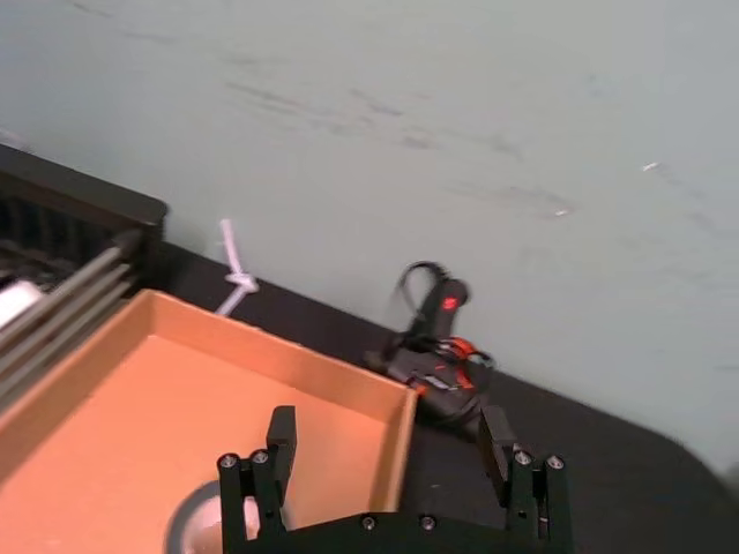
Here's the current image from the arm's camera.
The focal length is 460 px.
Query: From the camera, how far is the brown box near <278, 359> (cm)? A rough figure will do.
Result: 32 cm.
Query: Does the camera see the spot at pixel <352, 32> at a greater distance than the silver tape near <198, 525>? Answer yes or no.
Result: Yes.
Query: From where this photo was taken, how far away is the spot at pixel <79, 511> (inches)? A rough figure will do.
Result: 9 in.
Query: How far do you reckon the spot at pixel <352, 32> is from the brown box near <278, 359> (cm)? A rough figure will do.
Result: 23 cm.
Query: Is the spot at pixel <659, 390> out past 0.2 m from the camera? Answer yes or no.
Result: Yes.
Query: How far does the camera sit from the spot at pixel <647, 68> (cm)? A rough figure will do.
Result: 28 cm.
